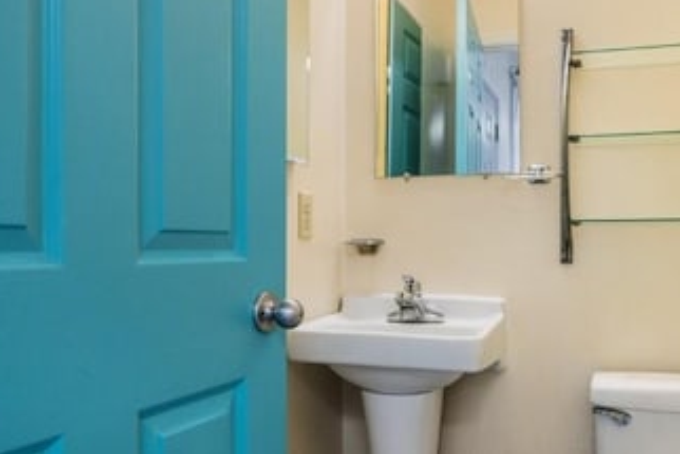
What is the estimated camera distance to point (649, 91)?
1.48 metres

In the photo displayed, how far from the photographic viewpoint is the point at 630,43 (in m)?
1.50

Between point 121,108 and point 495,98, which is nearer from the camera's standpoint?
point 121,108

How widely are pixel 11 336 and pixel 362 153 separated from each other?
4.21 ft

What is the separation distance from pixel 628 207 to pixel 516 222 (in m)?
0.30

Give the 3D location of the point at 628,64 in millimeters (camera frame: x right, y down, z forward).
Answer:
(775, -436, 1501)

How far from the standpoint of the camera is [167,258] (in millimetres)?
816

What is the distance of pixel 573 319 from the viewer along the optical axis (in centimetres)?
153

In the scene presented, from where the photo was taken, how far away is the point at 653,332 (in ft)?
4.74

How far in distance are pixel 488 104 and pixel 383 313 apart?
0.67 metres

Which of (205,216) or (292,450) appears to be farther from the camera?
(292,450)

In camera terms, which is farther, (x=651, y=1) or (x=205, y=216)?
(x=651, y=1)

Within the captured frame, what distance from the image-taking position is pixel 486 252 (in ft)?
5.38

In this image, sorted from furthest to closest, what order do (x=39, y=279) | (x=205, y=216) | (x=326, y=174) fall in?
(x=326, y=174)
(x=205, y=216)
(x=39, y=279)

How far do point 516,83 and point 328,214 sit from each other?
65 cm

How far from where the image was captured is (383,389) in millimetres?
1404

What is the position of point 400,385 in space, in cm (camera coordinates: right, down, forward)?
(15, 37, 138)

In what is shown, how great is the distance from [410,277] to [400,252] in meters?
0.12

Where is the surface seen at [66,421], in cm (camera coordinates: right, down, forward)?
(-28, 21, 68)

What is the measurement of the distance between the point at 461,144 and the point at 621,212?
48 centimetres

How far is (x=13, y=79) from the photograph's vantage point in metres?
0.65

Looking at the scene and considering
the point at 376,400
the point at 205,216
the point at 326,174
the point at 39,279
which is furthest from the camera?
the point at 326,174

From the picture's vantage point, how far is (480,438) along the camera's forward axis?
5.37 ft
